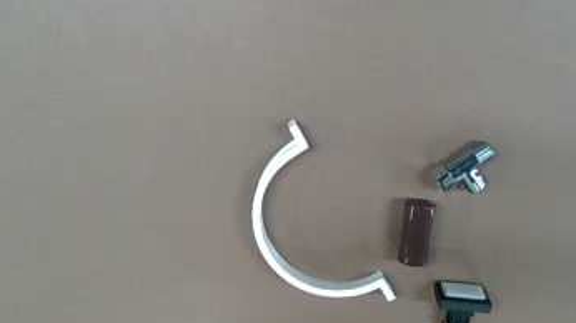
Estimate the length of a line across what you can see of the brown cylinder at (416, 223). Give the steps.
Real span ≈ 6.6 cm
Edges: (411, 265), (420, 198)
Span in pixels = √((420 − 411)² + (265 − 198)²) = 68 px
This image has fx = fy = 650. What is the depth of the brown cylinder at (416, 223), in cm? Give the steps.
Distance = focal length × real span ÷ span in pixels = 650 × 6.6 ÷ 68 = 63.1 cm
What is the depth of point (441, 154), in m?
0.62
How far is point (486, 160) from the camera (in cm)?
62.1
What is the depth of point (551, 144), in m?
0.62
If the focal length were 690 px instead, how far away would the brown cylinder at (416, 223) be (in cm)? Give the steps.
Distance = focal length × real span ÷ span in pixels = 690 × 6.6 ÷ 68 = 67.0 cm
